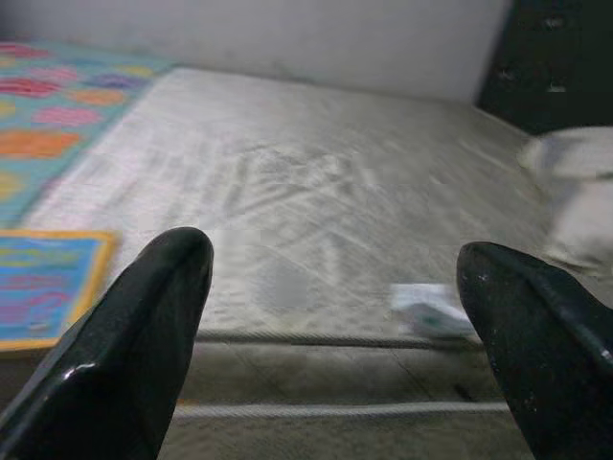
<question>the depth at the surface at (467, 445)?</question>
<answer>Maybe 44.4 centimeters.</answer>
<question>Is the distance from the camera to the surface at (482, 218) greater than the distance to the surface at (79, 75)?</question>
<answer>nope</answer>
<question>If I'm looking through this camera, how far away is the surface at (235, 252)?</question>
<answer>47.9 centimeters, roughly.</answer>
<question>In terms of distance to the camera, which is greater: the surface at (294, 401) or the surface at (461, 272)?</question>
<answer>The surface at (294, 401).</answer>
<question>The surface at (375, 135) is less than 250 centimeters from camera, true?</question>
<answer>yep</answer>
